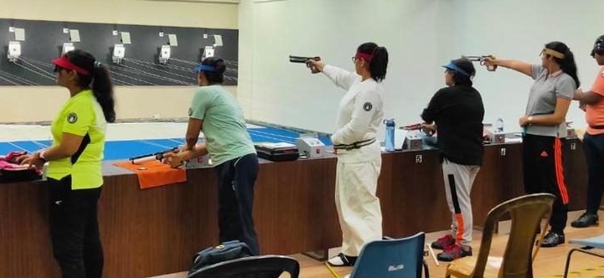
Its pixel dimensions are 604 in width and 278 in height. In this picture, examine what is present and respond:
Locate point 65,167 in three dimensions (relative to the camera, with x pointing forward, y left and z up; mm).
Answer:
(3422, 1088, -129)

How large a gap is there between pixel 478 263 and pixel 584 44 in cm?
597

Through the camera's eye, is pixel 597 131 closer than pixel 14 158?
No

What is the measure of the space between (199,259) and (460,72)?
2814 mm

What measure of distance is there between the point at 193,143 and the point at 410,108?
23.3 ft

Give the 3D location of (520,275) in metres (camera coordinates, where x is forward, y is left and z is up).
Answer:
(3.38, -0.98, -0.61)

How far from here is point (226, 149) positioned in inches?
164

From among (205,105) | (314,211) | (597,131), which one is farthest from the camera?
(597,131)

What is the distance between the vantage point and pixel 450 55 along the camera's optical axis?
412 inches

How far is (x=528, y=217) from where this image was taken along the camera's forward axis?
3.26m

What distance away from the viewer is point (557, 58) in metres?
5.34

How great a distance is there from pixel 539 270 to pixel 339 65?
7.53 m

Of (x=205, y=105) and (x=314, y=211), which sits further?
(x=314, y=211)

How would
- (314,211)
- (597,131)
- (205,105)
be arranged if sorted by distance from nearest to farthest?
(205,105), (314,211), (597,131)

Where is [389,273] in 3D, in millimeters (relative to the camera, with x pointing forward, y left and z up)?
(2879, -334, -515)

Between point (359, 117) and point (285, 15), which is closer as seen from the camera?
point (359, 117)

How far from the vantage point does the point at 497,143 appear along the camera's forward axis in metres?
5.97

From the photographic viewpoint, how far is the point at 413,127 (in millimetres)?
5535

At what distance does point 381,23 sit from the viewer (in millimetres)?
11129

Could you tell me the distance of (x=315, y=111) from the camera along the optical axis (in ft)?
42.2

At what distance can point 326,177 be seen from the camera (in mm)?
4947

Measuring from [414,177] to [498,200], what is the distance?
1.03 meters

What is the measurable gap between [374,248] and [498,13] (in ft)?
24.7
